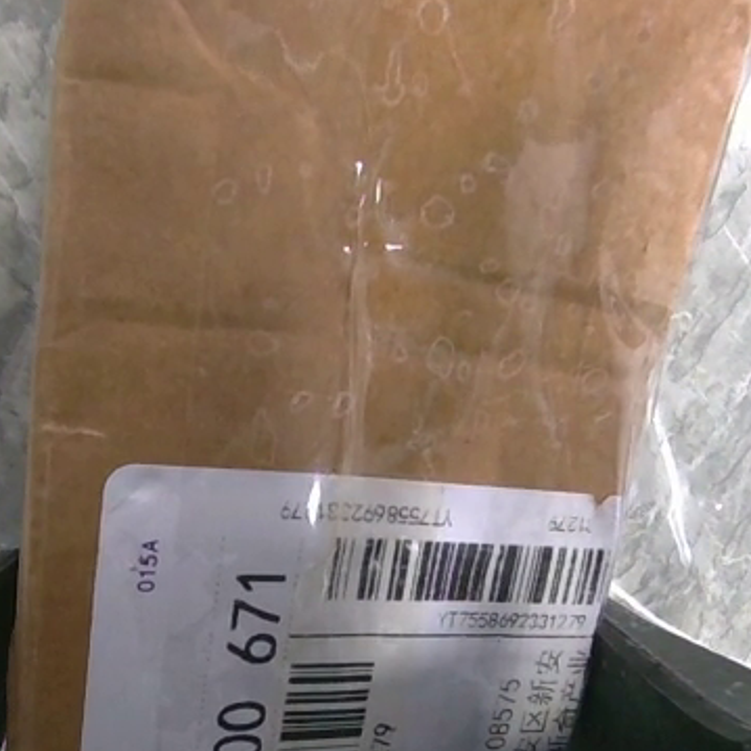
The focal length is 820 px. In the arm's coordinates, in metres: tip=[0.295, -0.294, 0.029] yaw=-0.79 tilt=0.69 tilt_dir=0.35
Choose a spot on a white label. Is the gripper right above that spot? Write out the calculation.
White label: at (337, 666)
Where the gripper would land: (272, 571)
Gap right in the picture ≈ -0.008 m (measured in the arm's xy plane; from this camera angle, the point appears right of the landing spot)
Gap up in the picture ≈ 0.009 m (measured in the arm's xy plane; from this camera angle, the point appears below the landing spot)
Picture right, in the arm's axes = (cos(yaw), sin(yaw)) = (cos(-0.79), sin(-0.79)) = (0.704, -0.710)
Picture up, in the arm's axes = (-sin(yaw), cos(yaw)) = (0.710, 0.704)
Move = gap right × picture right + gap up × picture up = -0.008 × (0.704, -0.710) + 0.009 × (0.710, 0.704) = (0.001, 0.012) m
Target = tip + move = (0.295, -0.294) + (0.001, 0.012) = (0.296, -0.282) m
Distance to move = √(0.001² + 0.012²) = 0.012 m
Lined up (within 0.02 m)? 0.012 < 0.02, so yes
